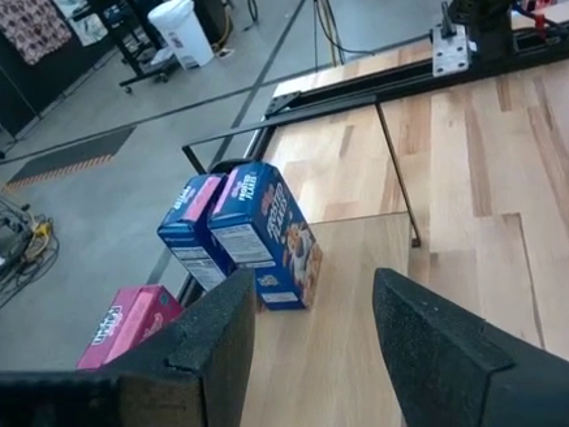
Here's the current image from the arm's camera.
**What's the depth of point column 227, row 108 in this frame?**
That's 3.26 m.

**distance from camera to point column 237, row 99?**
3.32 m or so.

**what is distance of point column 100, row 270 to the camera**
Depth: 2.32 m.

**Give the depth of point column 20, row 54 relative to the camera.**
5.01 m from the camera.

**How much farther into the scene does point column 171, row 171 lie than point column 195, row 262?**
Point column 171, row 171 is farther by 2.49 m.

**Could you estimate how far point column 302, row 352 is from the camera?**
0.36 m from the camera.

